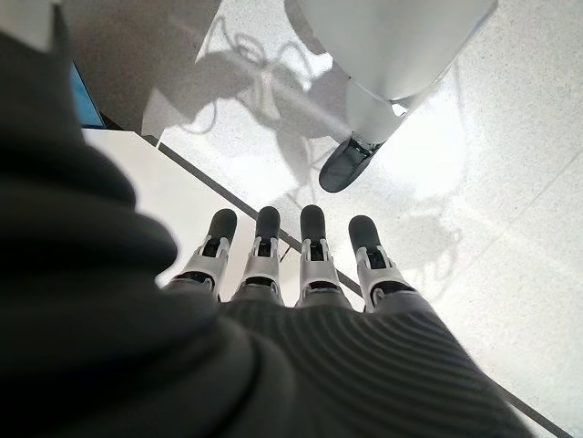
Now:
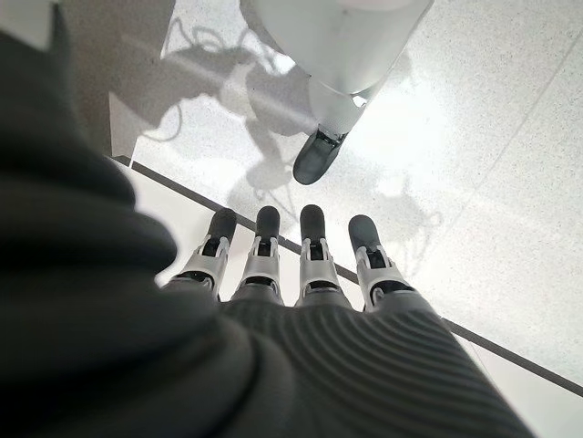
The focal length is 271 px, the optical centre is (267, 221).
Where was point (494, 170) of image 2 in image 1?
[533, 206]
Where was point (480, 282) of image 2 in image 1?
[498, 322]
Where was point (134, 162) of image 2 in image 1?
[161, 144]
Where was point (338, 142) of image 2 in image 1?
[370, 153]
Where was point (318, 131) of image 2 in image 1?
[351, 139]
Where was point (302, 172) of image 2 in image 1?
[329, 179]
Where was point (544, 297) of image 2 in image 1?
[563, 349]
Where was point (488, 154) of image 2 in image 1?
[529, 189]
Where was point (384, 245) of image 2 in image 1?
[402, 267]
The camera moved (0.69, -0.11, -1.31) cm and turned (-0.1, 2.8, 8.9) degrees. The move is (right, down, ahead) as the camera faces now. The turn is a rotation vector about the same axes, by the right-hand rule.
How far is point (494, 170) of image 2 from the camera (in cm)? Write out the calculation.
Match in image 1: (533, 206)
Lens distortion: small
Corrected for the turn = (533, 206) rotated by (0.1, -2.8, -8.9) degrees = (503, 168)
Shift in x = 503 - 494 = 9 px, too small to triangulate
Depth by eye ~ 48.2 cm
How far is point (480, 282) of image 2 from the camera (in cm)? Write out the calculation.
Match in image 1: (498, 322)
Lens distortion: small
Corrected for the turn = (498, 322) rotated by (0.1, -2.8, -8.9) degrees = (488, 283)
Shift in x = 488 - 480 = 8 px, too small to triangulate
Depth by eye ~ 52.8 cm
